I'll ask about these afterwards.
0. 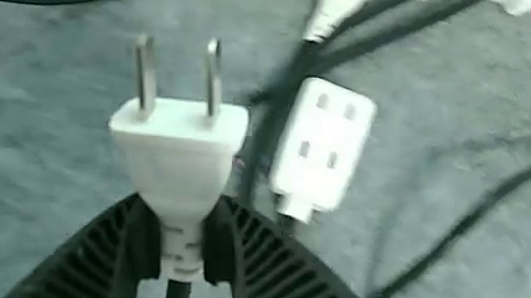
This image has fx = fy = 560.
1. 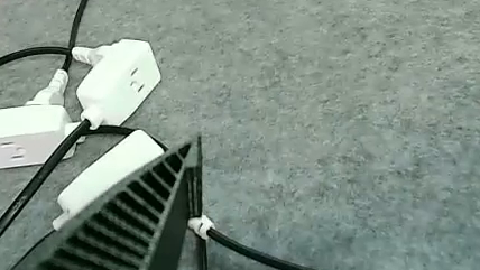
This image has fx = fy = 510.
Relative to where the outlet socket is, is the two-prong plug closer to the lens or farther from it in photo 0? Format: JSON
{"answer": "closer"}
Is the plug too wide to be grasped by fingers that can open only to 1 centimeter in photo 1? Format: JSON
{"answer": true}
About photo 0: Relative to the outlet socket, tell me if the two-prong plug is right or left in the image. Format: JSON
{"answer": "left"}
